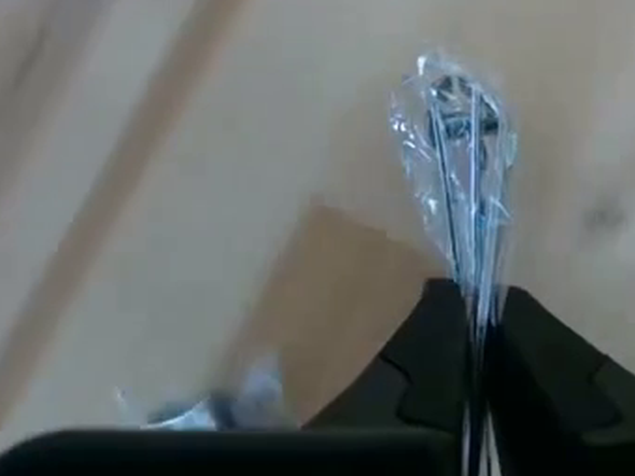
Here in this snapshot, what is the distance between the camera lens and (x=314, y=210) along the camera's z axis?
0.423ft

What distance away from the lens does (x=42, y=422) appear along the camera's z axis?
142 mm

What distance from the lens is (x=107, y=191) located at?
139mm

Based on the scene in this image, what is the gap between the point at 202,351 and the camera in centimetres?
13.4

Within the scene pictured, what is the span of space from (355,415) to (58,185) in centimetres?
10.3

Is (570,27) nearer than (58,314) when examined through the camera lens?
Yes

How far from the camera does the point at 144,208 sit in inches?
5.39

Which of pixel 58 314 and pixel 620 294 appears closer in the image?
pixel 620 294

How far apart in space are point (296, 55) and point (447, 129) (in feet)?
0.12

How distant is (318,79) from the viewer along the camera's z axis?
0.13m

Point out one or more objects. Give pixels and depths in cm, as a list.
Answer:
- silver tube (454, 144): 11.6 cm

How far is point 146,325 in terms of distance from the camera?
0.450ft

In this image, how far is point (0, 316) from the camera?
144 mm

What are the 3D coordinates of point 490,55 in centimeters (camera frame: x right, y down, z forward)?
(3.6, -3.8, 12.1)

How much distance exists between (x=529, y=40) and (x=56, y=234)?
0.11m

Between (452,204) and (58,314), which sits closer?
(452,204)

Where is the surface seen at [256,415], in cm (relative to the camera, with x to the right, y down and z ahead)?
(-1.2, 3.7, 13.2)

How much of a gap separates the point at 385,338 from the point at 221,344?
3.5 centimetres
